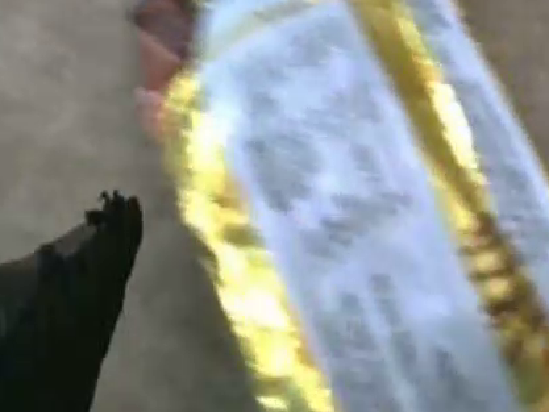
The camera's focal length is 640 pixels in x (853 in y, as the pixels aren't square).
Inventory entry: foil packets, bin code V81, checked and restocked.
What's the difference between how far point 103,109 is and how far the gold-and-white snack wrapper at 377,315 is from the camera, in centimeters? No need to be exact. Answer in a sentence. Taking the gold-and-white snack wrapper at 377,315 as the reference, point 103,109 is farther away by 3 cm.
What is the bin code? V81
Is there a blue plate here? No, there isn't.
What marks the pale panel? It has blurry grey marks that look like unreadable print.
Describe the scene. A shiny gold package with pale panels and blurred grey print fills much of the view. A dark, tapered shape with a ragged tip comes in from the left, and the background is a plain grey-brown surface.
